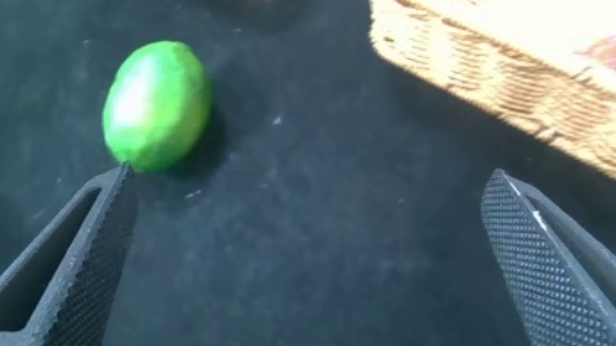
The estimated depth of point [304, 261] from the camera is 10.6 inches.
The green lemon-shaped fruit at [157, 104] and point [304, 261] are 4.9 inches apart.
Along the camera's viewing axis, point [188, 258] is 11.3 inches out.
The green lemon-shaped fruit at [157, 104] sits 10.8 inches from the camera.
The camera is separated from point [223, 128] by 12.7 inches.
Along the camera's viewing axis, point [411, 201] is 10.6 inches out.
